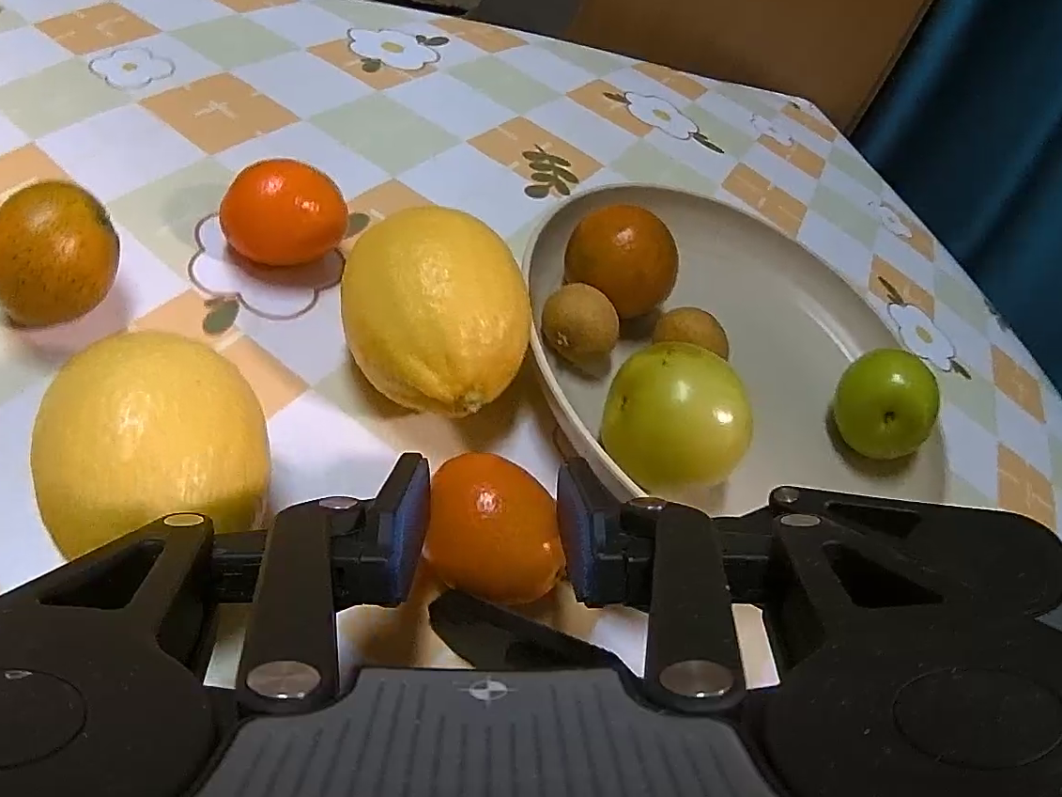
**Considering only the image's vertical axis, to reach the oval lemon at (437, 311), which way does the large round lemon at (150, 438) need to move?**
up

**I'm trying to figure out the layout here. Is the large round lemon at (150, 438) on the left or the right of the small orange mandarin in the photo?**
left

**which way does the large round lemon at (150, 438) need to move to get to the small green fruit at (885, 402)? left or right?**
right

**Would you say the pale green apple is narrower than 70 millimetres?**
Yes.

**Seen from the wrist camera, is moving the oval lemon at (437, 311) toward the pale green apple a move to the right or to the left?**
right

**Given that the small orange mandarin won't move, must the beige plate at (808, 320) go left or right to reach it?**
left

